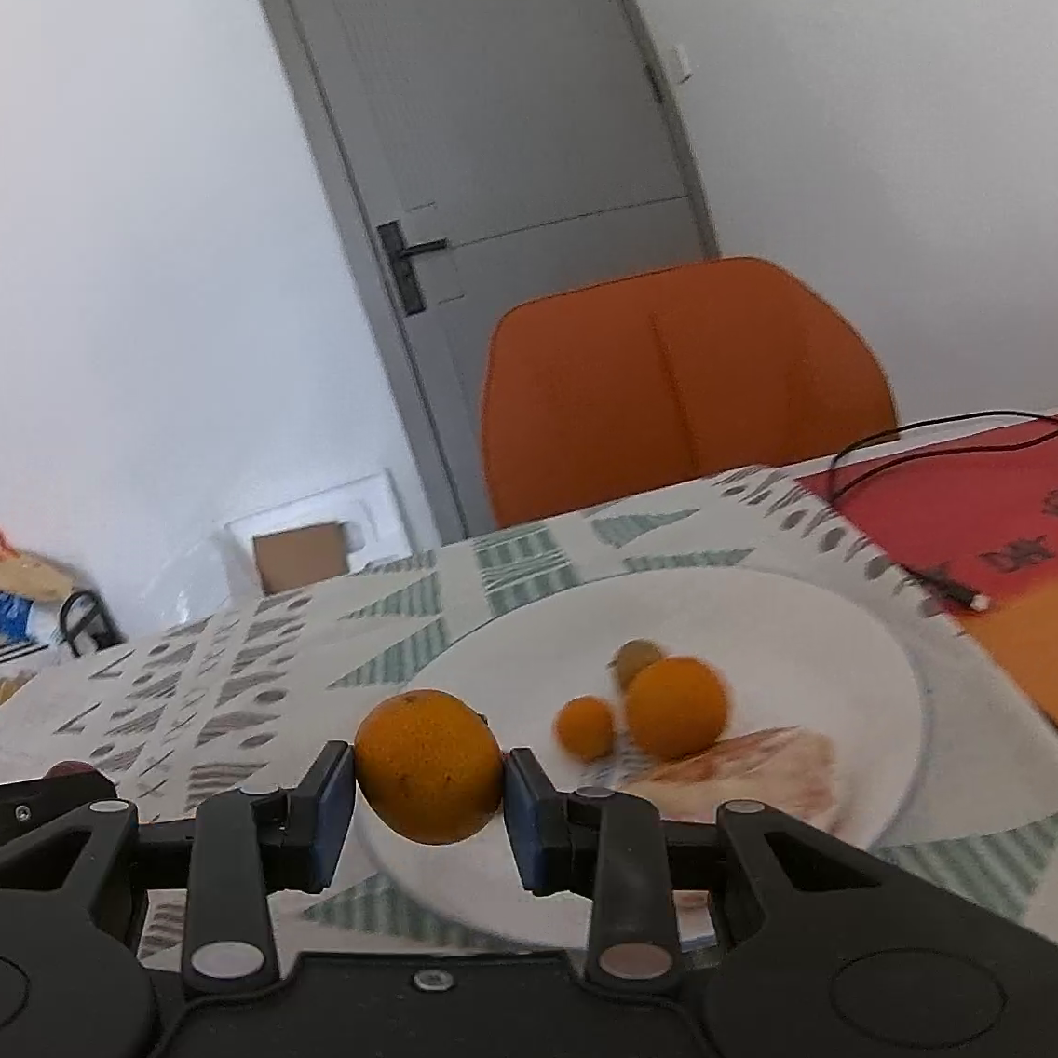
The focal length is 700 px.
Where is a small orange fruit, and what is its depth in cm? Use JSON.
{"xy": [584, 726], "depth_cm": 26.0}
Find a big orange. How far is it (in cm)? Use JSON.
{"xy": [428, 766], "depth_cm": 12.2}
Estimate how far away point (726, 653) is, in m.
0.276
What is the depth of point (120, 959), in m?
0.053
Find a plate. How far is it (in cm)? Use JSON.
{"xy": [843, 631], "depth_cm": 23.6}
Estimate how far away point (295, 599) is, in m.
0.541
